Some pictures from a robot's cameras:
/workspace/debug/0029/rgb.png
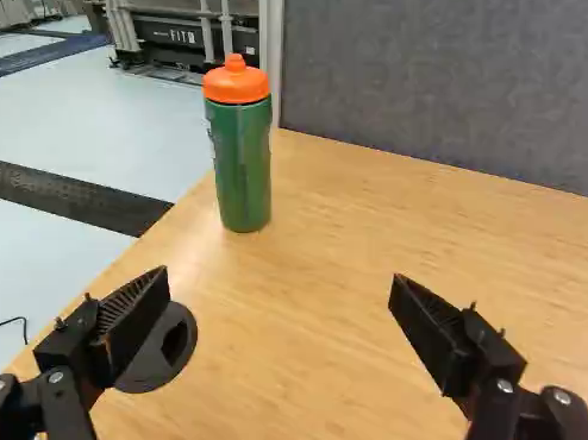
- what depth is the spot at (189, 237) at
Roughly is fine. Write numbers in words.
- forty centimetres
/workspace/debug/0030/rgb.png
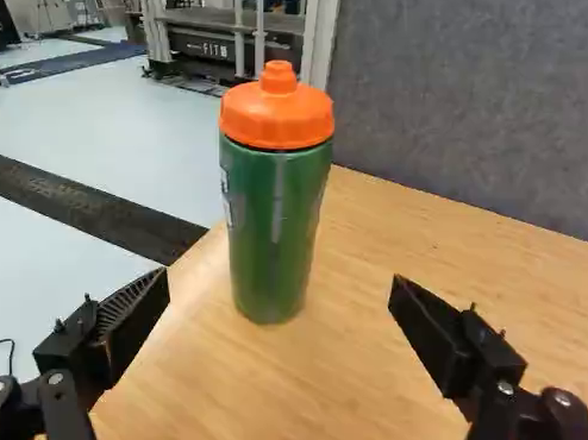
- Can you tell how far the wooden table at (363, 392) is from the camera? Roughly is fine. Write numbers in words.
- twenty-four centimetres
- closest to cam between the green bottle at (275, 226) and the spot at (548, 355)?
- the green bottle at (275, 226)
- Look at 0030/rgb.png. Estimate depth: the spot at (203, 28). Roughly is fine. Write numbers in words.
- two hundred thirty-five centimetres
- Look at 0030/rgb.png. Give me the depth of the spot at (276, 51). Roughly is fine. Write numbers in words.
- two hundred twenty-four centimetres
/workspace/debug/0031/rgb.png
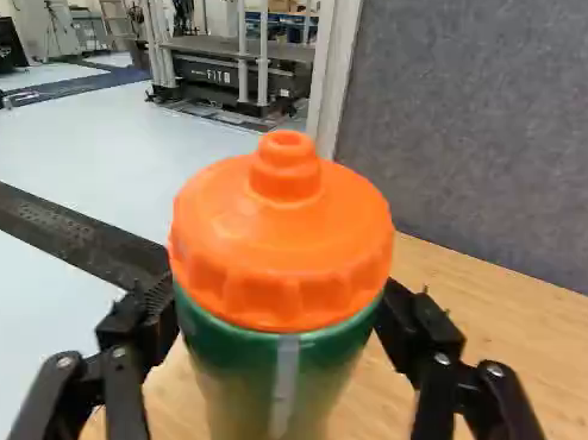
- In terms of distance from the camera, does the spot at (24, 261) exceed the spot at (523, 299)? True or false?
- true
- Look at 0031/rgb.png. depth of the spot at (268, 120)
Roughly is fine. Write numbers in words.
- two hundred sixty-nine centimetres
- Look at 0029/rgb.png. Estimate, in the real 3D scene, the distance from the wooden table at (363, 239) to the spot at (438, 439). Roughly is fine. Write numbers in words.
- twenty-three centimetres
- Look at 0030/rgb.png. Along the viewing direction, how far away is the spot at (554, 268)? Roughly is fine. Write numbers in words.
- thirty-seven centimetres
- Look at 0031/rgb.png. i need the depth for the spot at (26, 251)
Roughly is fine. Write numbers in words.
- one hundred twenty-three centimetres
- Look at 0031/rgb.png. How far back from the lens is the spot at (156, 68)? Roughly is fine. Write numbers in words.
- two hundred fifty-eight centimetres
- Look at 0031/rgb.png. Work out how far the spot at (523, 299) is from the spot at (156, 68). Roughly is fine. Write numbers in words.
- three hundred thirteen centimetres
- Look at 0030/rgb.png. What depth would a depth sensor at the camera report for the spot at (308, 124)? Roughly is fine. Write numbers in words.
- fifteen centimetres
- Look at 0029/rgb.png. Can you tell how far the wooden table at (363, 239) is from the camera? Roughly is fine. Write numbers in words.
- forty-two centimetres
